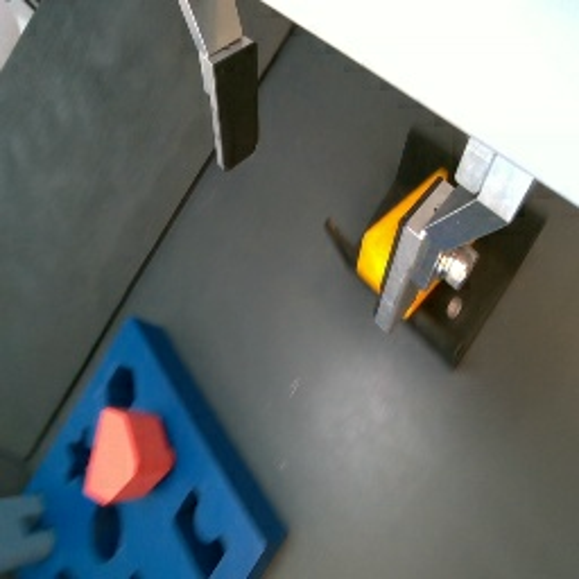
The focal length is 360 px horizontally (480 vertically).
Distance between the point at 213,168 and the point at 132,347 please
Use inches. Answer: Approximately 7.5 inches.
Please compare the point at 66,480 and the point at 390,243 and say which is nearer to the camera. Answer: The point at 390,243.
How far off is the point at 123,80 from the point at 195,197? Use inches. Answer: Approximately 5.0 inches.
What distance is the point at 213,168 from the camera at? Use inches. Answer: Approximately 17.5 inches.
Looking at this photo, what's the depth of the point at 195,197? Use inches. Answer: Approximately 17.6 inches.
